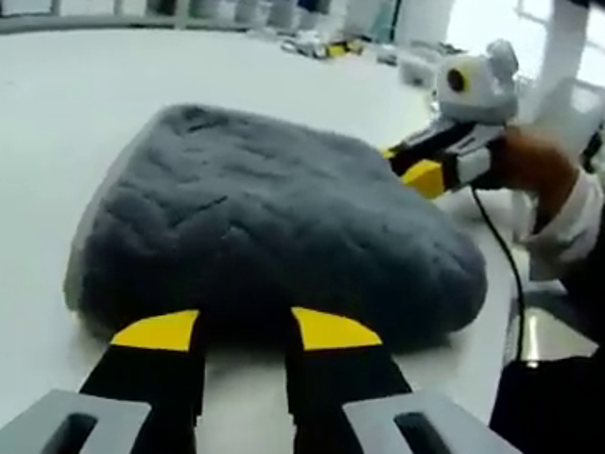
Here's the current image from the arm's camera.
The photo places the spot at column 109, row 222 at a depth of 11.7 centimeters.
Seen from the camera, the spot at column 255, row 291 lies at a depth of 13.9 centimeters.
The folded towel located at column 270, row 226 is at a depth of 14.4 centimeters.
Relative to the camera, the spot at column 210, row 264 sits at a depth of 13.0 centimeters.
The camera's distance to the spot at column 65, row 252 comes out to 16.6 centimeters.
